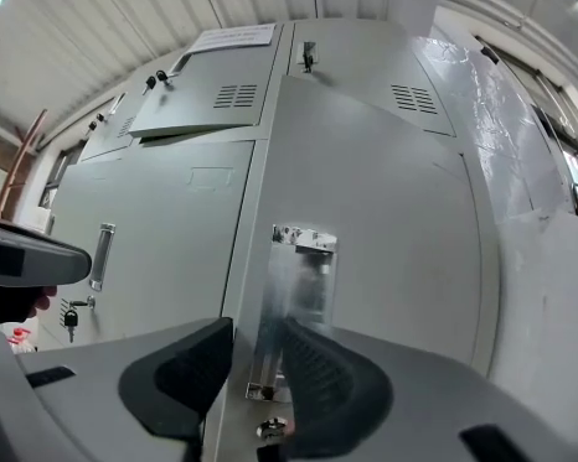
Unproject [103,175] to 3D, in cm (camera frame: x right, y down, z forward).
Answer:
(-35.8, -11.0, 25.2)

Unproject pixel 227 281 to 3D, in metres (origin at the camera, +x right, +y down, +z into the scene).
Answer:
(-0.070, 0.060, 0.207)

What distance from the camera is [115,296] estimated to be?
0.656 feet

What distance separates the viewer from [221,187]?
0.228 m

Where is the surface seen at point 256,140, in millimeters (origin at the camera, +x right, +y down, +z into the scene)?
(-43, -126, 241)

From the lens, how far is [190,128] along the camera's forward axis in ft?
0.833

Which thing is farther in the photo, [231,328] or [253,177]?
[253,177]

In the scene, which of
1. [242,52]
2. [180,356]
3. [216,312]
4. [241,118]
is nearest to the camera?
[180,356]

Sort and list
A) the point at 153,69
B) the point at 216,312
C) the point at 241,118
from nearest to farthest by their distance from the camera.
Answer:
the point at 216,312
the point at 241,118
the point at 153,69

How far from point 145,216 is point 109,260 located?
9.7 centimetres

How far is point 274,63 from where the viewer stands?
0.284 meters

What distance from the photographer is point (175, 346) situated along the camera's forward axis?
0.202ft

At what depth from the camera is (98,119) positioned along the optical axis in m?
0.337

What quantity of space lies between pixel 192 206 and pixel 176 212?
0.026 metres

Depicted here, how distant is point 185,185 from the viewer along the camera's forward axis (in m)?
0.230

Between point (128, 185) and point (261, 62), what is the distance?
1.094ft

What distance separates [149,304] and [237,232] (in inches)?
6.27

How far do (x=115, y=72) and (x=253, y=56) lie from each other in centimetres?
205.6

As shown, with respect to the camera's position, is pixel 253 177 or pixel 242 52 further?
pixel 242 52

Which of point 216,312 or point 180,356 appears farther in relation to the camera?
point 216,312

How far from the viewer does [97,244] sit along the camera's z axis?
0.692 feet

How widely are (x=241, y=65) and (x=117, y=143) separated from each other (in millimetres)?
334

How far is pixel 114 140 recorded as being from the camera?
12.15 inches
